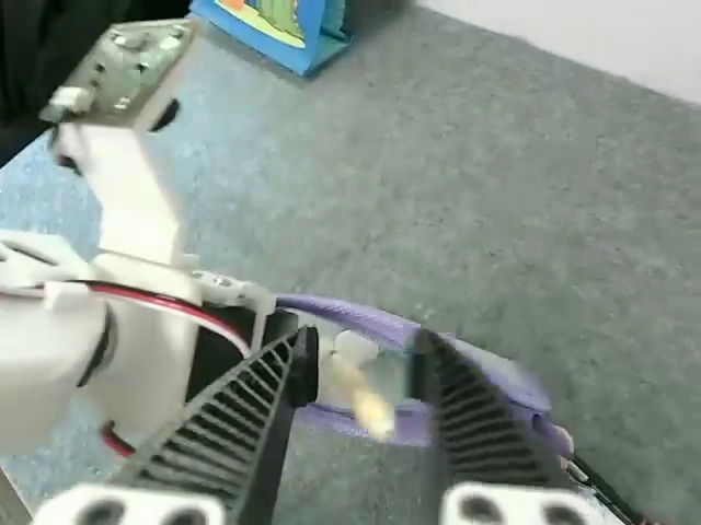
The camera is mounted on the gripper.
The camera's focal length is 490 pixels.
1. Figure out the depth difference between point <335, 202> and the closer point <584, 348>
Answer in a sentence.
Subtracting the depth of point <584, 348> from that of point <335, 202> gives 0.101 m.
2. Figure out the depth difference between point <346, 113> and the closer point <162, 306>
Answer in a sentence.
Subtracting the depth of point <162, 306> from that of point <346, 113> gives 0.337 m.
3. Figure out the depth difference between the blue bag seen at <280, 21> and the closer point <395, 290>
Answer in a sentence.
Subtracting the depth of point <395, 290> from that of the blue bag seen at <280, 21> gives 0.165 m.
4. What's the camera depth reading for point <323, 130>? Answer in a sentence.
The estimated depth of point <323, 130> from the camera is 0.492 m.
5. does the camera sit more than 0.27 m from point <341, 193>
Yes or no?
yes
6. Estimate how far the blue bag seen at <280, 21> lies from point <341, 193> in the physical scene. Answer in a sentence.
Point <341, 193> and the blue bag seen at <280, 21> sit about 0.241 m from each other.
